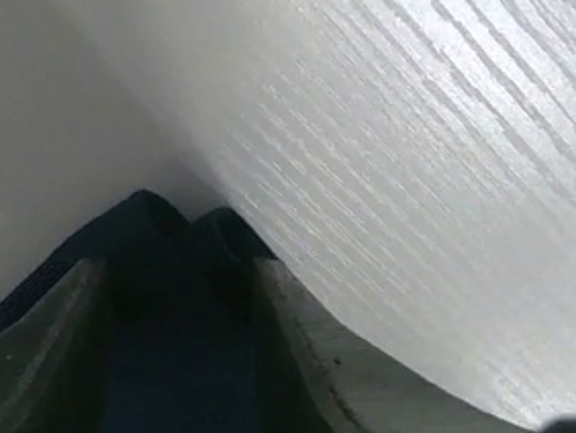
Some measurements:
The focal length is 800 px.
<question>Compared with the spot at <289, 29>, is the spot at <338, 354> closer to the camera?</question>
<answer>Yep.</answer>
<question>Say whether the spot at <97, 31> sits closer to the lens than the spot at <360, 256> does.</question>
<answer>Yep.</answer>
<question>How far is it from the spot at <374, 184> over to the spot at <360, 256>?</question>
<answer>16 millimetres.</answer>
<question>At what distance from the camera does the spot at <374, 184> appear?</question>
<answer>162 millimetres.</answer>
